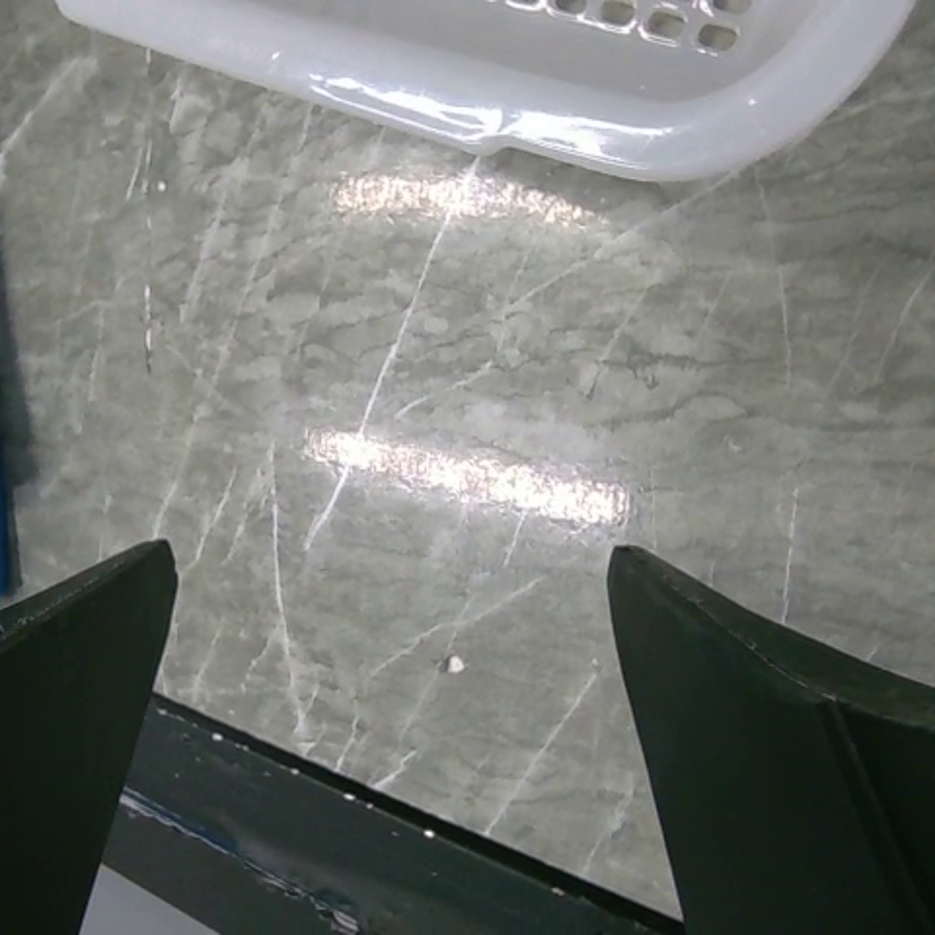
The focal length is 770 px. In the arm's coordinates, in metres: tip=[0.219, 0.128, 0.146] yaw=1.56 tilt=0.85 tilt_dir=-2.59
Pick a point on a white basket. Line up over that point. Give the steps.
White basket: pixel (713, 102)
Where the gripper would land: (606, 455)
Gap right in the picture ≈ 0.049 m
Gap up in the picture ≈ 0.085 m
Picture right, in the arm's axes = (cos(yaw), sin(yaw)) = (cos(1.56), sin(1.56)) = (0.011, 1.000)
Picture up, in the arm's axes = (-sin(yaw), cos(yaw)) = (-1.000, 0.011)
Move = gap right · picture right + gap up · picture up = 0.049 · (0.011, 1.000) + 0.085 · (-1.000, 0.011) = (-0.084, 0.050) m
Target = tip + move = (0.219, 0.128) + (-0.084, 0.050) = (0.135, 0.178) m
Length of the move = √((-0.084)² + 0.050²) = 0.098 m
Lined up before moving (within 0.02 m)? 0.098 ≥ 0.02, so no
